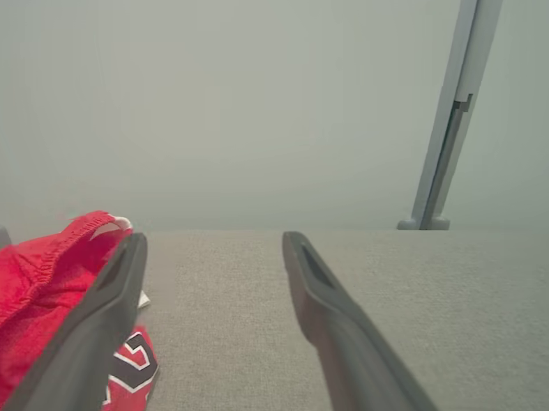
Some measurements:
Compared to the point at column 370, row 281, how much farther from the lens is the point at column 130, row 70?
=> 23.5 cm
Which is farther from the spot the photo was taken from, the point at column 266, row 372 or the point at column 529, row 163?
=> The point at column 529, row 163
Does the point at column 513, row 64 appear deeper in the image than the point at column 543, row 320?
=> Yes
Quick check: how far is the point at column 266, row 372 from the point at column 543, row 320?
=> 26.0 cm
